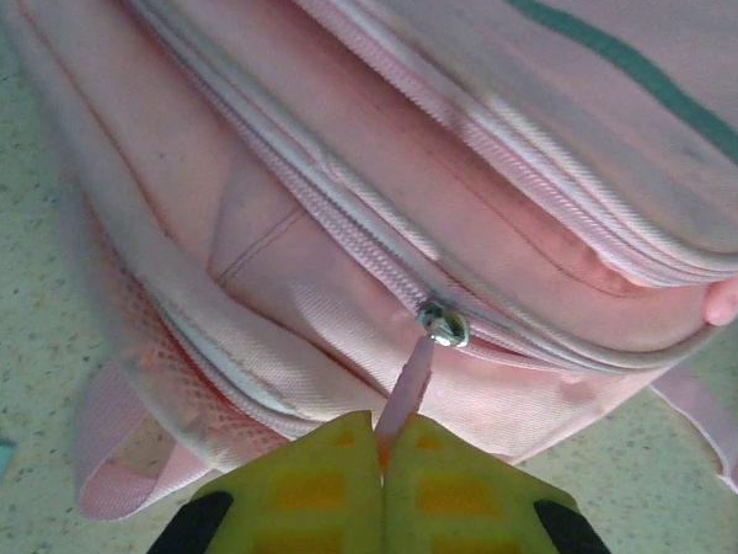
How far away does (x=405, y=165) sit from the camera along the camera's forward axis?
0.126 metres

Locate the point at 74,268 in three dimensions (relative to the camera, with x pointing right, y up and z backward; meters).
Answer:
(-0.110, 0.003, -0.179)

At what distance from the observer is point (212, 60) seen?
0.431 ft

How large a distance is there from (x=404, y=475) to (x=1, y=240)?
184 mm

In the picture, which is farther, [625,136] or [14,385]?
[14,385]

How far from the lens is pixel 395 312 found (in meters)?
0.136

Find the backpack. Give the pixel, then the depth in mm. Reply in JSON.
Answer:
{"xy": [290, 137], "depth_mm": 128}

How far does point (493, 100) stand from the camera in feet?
0.368

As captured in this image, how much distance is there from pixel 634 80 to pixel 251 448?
6.36 inches

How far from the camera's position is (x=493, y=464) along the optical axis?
7.2 centimetres

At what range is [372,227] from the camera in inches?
4.97

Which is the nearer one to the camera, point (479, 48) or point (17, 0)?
point (479, 48)

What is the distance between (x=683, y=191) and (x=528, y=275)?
48mm

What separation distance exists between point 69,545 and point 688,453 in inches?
12.32

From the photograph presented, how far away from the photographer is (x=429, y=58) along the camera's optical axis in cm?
11.3

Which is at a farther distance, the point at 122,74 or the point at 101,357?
the point at 101,357

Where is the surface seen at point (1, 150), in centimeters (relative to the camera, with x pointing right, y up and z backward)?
(-13.9, 4.8, -18.0)

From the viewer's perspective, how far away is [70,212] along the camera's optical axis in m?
0.179
